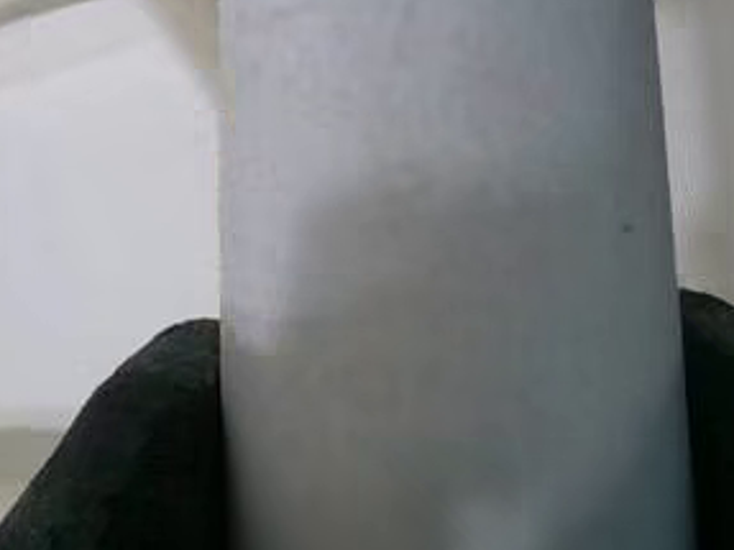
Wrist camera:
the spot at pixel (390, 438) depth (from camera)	7.1 centimetres.
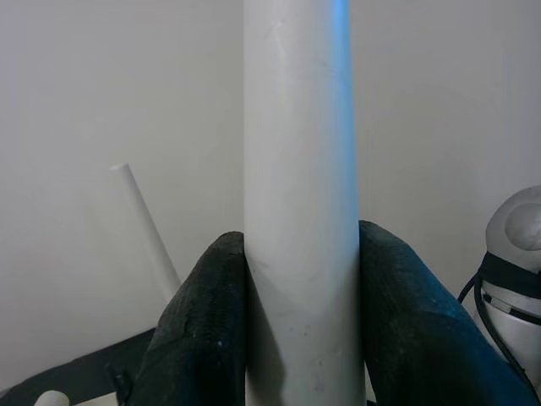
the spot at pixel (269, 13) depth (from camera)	8.0 centimetres.
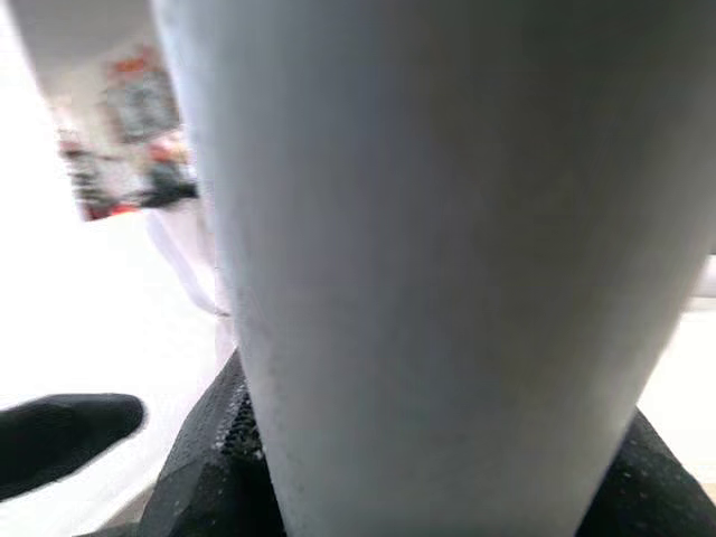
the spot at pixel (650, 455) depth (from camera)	6.3 centimetres.
